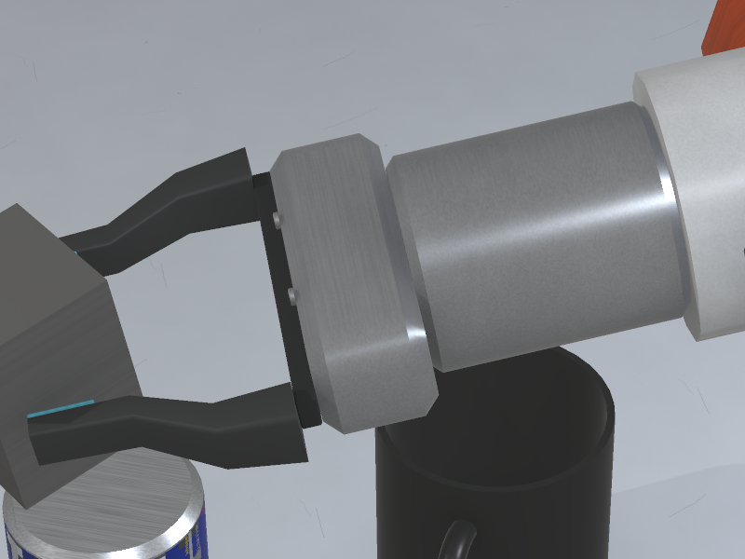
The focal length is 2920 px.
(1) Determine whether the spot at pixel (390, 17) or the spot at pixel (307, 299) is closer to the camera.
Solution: The spot at pixel (307, 299).
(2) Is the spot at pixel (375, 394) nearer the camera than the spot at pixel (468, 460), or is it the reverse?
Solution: The spot at pixel (375, 394).
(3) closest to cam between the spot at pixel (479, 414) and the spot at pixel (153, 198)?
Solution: The spot at pixel (153, 198).
